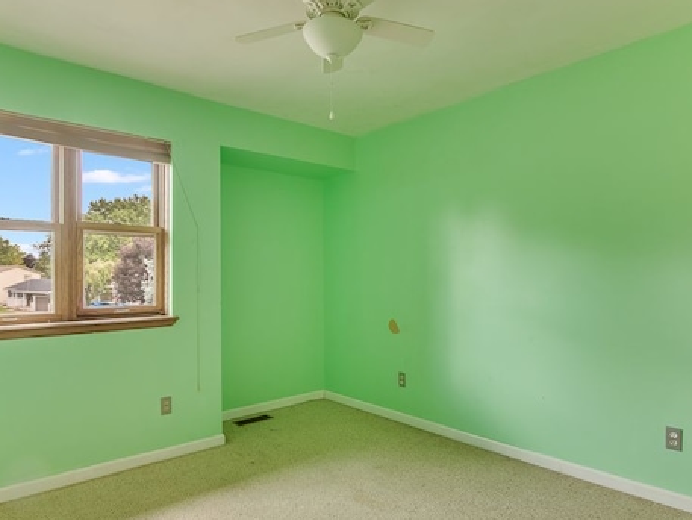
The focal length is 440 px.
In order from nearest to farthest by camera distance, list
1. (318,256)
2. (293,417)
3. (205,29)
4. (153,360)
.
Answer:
(205,29)
(153,360)
(293,417)
(318,256)

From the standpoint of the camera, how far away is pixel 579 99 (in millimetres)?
2799

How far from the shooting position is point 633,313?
2553 mm

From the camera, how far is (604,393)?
8.66 feet

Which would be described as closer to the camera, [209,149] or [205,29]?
[205,29]

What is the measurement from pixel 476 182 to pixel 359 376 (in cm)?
206

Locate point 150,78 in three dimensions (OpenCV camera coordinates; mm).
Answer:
(-1291, -1196, 2944)

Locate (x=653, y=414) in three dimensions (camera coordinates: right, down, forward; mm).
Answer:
(1694, 854, 2463)

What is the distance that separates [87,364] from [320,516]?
66.1 inches

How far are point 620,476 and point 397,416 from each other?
1.70 meters

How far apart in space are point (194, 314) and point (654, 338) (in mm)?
2907

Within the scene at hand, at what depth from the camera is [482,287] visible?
327 cm

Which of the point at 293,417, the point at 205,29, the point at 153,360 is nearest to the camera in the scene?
the point at 205,29

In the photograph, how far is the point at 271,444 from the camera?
3.27m

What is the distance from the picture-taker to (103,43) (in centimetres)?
250

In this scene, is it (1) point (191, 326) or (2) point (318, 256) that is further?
(2) point (318, 256)

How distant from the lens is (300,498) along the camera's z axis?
98.0 inches

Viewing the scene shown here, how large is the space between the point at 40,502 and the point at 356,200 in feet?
10.5

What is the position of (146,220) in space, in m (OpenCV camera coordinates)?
(-1.42, -0.28, 3.15)

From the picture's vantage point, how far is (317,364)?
4.53 meters

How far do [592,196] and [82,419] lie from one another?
3.40m

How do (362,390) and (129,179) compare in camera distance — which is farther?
(362,390)

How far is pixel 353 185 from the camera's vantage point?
14.1ft
